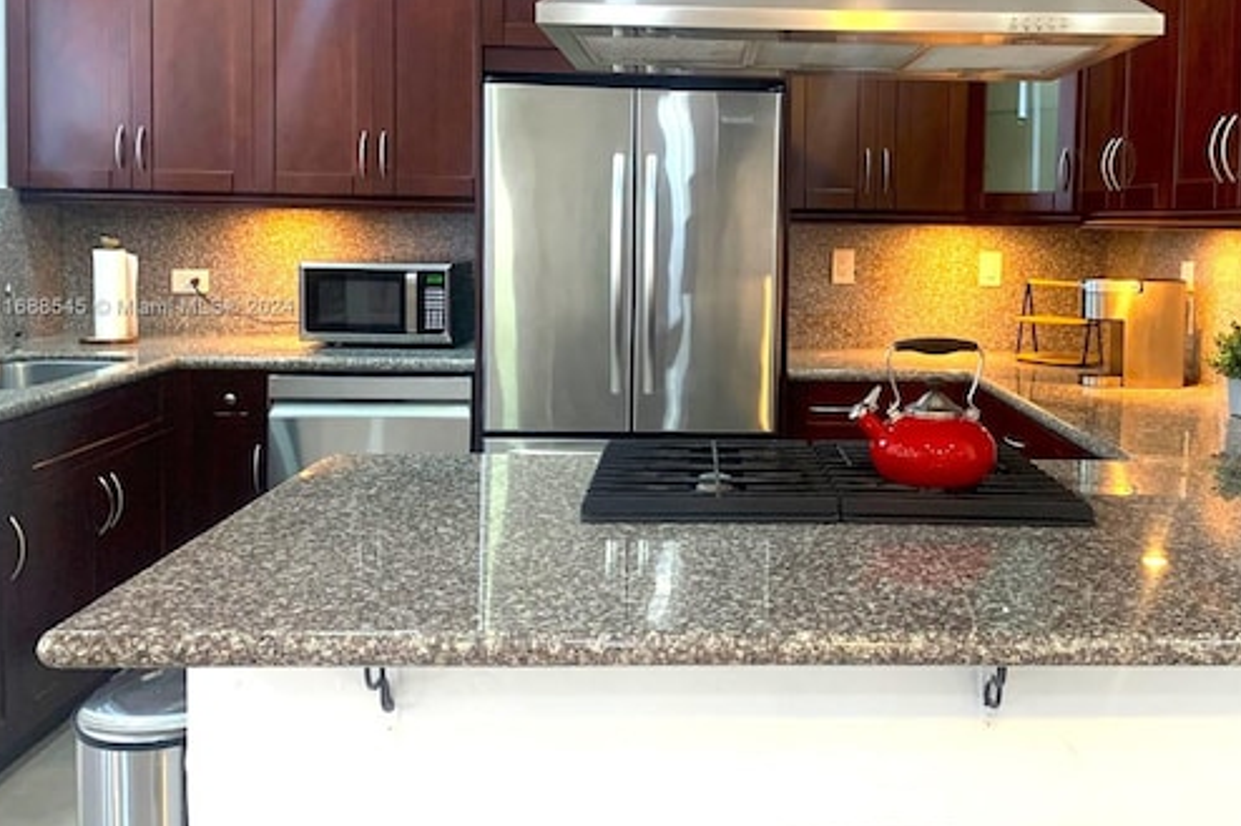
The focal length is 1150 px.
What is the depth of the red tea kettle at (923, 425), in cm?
171.5
